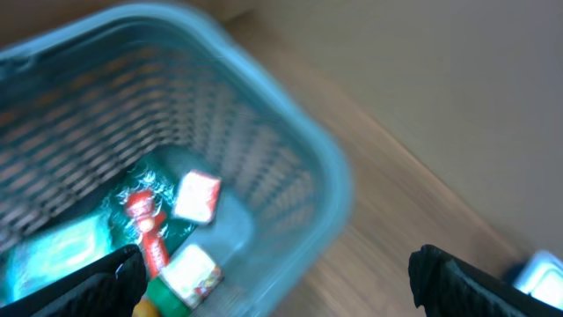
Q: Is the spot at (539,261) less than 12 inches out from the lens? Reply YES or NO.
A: NO.
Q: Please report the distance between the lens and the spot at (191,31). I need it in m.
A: Around 0.295 meters.
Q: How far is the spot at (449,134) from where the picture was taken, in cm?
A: Around 56.2 centimeters.
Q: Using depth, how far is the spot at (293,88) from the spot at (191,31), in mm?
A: Around 394 millimeters.
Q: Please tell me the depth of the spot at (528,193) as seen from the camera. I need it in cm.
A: Around 52.3 centimeters.
